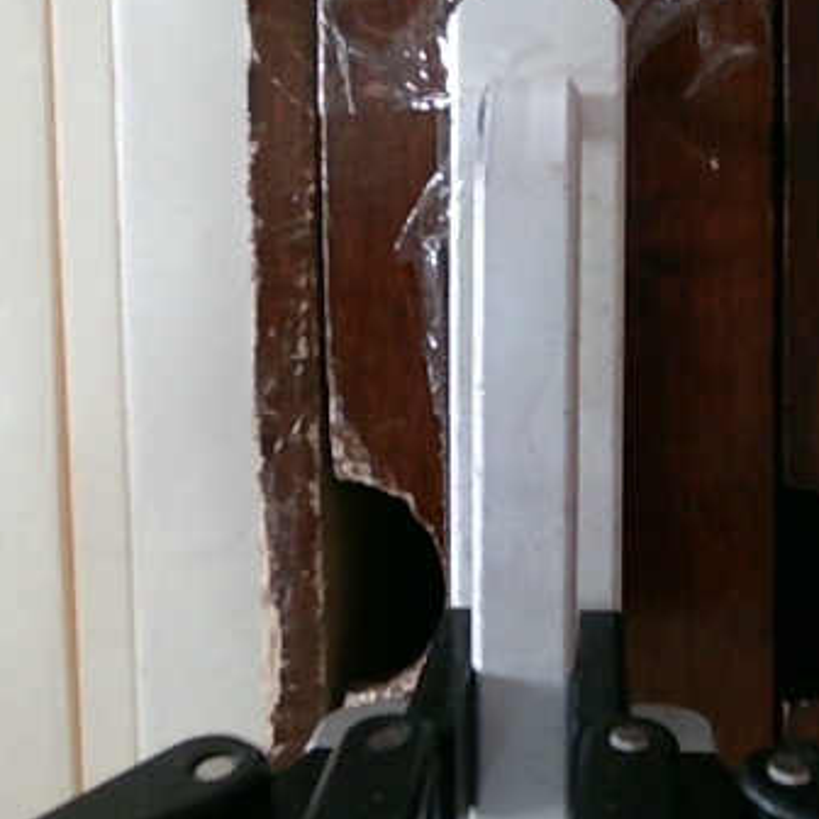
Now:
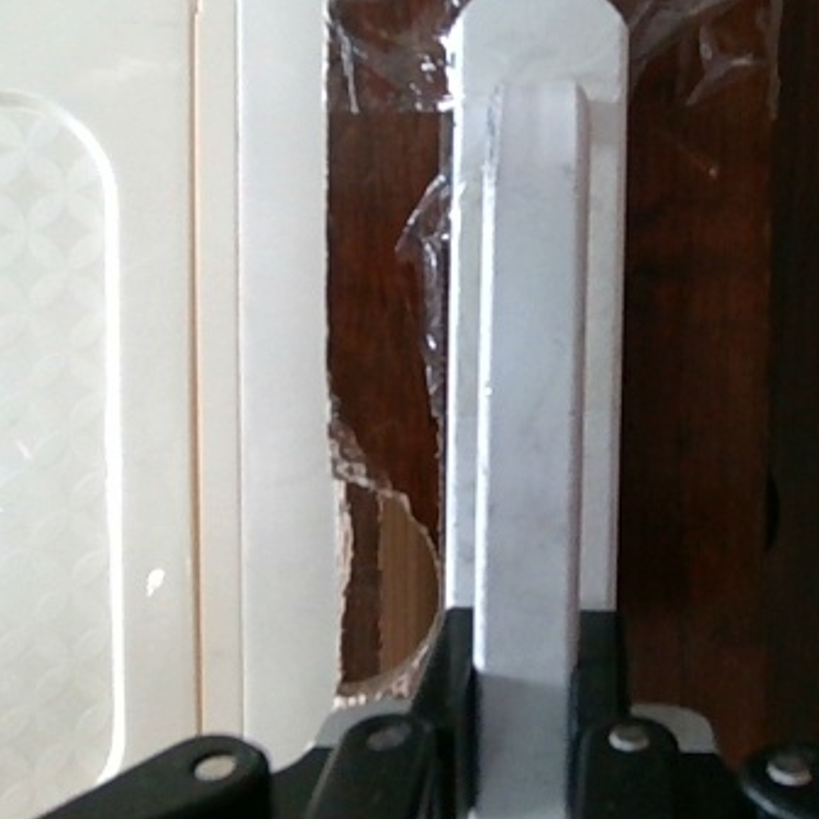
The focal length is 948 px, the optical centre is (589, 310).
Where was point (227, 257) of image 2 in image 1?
[104, 245]
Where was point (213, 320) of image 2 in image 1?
[87, 334]
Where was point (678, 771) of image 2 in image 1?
on the gripper
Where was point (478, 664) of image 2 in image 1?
on the gripper
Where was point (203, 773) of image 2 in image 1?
on the gripper
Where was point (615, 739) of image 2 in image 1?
on the gripper
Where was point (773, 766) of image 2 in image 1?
on the gripper
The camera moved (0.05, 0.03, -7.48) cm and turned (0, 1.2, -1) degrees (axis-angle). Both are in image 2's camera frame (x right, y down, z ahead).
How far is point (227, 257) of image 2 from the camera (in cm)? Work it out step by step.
Same point in image 1: (104, 245)
Lens distortion: small
With the camera's turn undone = (104, 245) rotated by (0, -1.2, 1) degrees = (80, 236)
Disparity in x = 80 − 227 = -147 px
Pixels from centre = 80 − 589 = -509 px
Depth = (focal length × move right − pixels from centre × move ahead) / disparity = (948 × 0.05 − (-509) × (-7.48)) / (-147) = (47.4 − 3807.32) / (-147) = -3759.92 / (-147) = 25.6 cm
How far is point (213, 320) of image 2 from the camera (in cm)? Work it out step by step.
Same point in image 1: (87, 334)
Lens distortion: small
With the camera's turn undone = (87, 334) rotated by (0, -1.2, 1) degrees = (61, 325)
Disparity in x = 61 − 213 = -152 px
Pixels from centre = 61 − 589 = -528 px
Depth = (focal length × move right − pixels from centre × move ahead) / disparity = (948 × 0.05 − (-528) × (-7.48)) / (-152) = (47.4 − 3949.44) / (-152) = -3902.04 / (-152) = 25.7 cm
